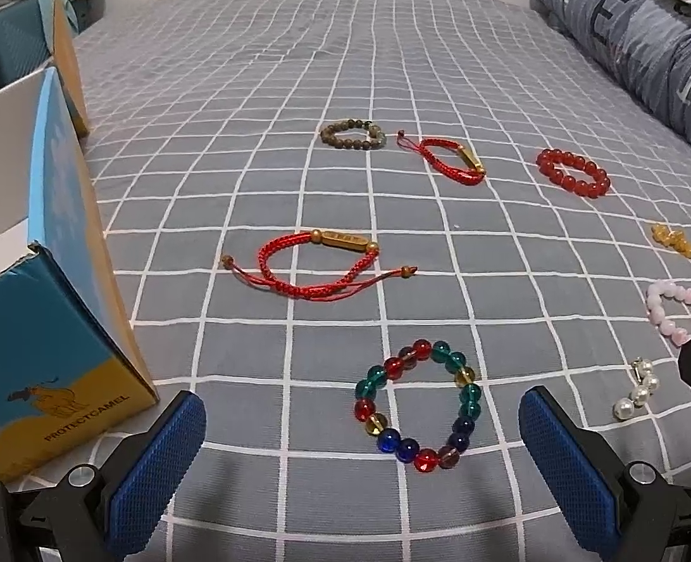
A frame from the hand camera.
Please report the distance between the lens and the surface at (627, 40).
About 54.1 cm from the camera.
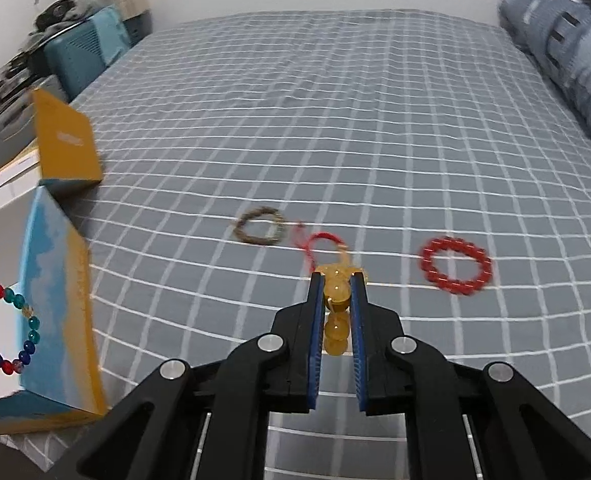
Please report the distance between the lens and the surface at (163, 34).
About 98.6 cm from the camera.
